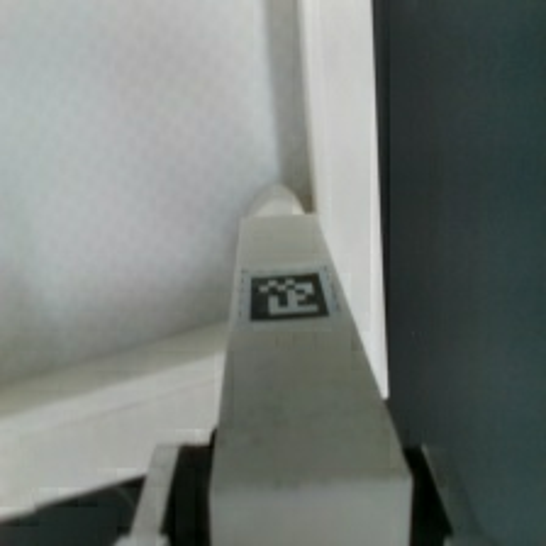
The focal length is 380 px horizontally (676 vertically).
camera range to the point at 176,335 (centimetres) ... 19.9
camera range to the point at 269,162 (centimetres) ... 19.0
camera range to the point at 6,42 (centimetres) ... 17.6
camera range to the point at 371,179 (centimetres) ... 16.6
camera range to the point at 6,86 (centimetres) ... 17.9
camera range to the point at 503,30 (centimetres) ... 18.7
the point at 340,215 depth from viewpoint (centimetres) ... 16.9
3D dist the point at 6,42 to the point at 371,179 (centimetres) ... 16.9
